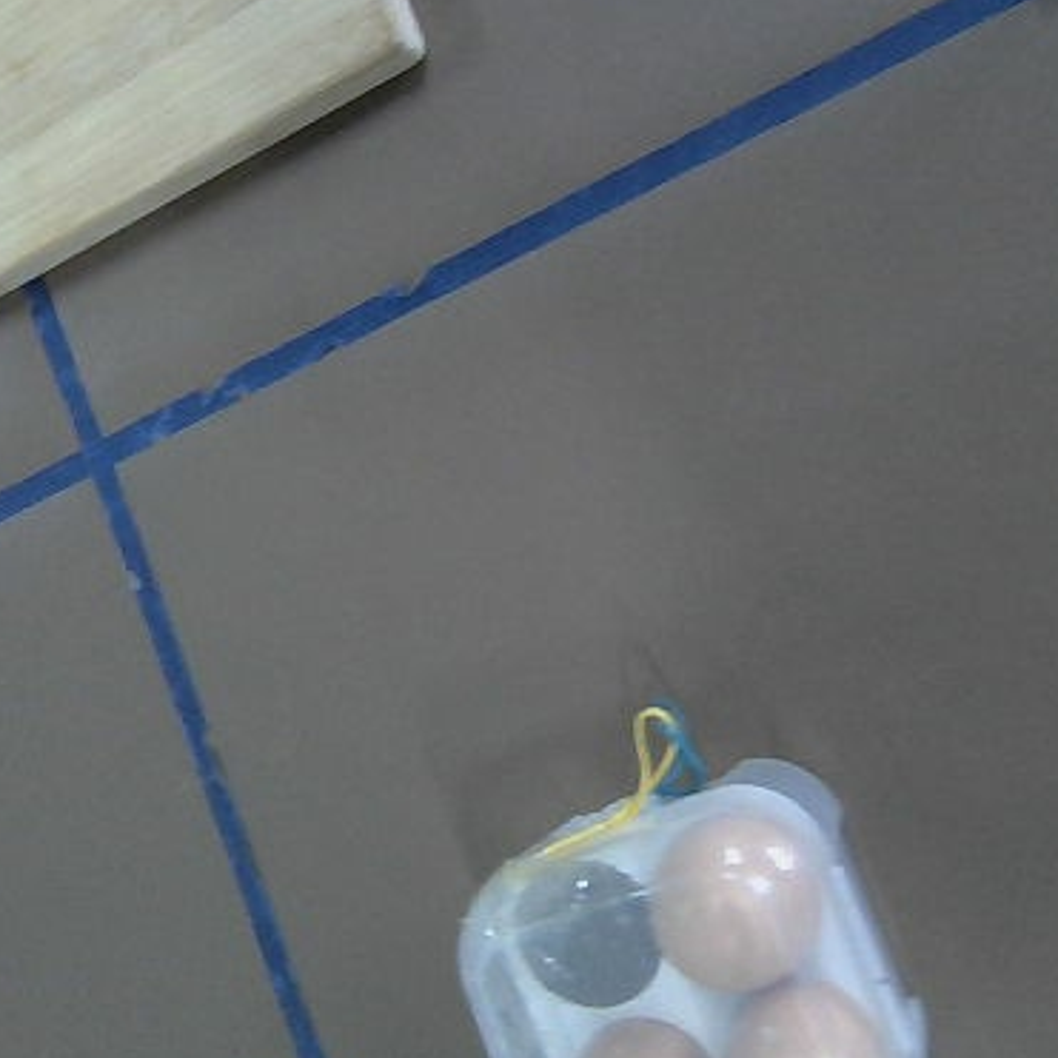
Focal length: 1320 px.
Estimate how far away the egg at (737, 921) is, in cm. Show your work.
Real size ≈ 4.1 cm
Edge pixels: (737, 817), (737, 990)
Size in the image = 990 - 817 = 173 px
Distance = focal length * real size / size in the image = 1320 * 4.1 / 173 = 31.3 cm
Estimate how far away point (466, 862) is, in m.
0.410
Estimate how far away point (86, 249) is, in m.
0.445
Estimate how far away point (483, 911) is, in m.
0.366
